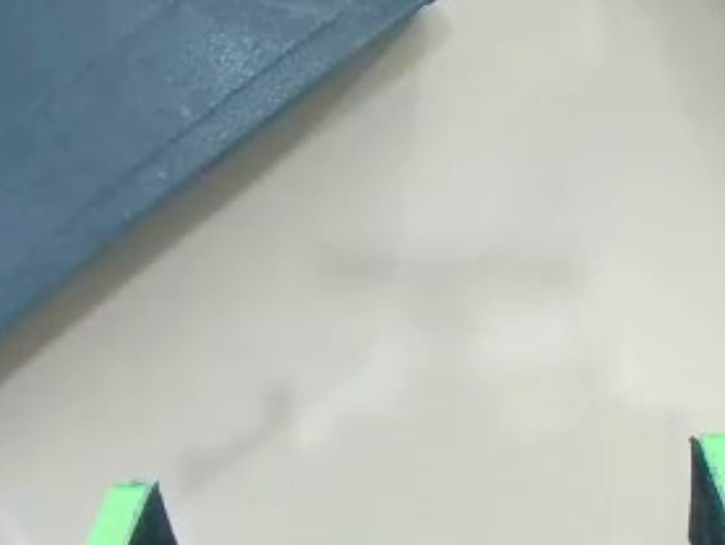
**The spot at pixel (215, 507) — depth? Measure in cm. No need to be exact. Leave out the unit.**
30

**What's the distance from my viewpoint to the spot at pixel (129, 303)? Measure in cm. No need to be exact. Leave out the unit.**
31

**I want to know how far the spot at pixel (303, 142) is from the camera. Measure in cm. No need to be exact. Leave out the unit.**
30

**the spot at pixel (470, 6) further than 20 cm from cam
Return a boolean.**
true

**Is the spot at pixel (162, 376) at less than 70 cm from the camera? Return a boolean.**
true

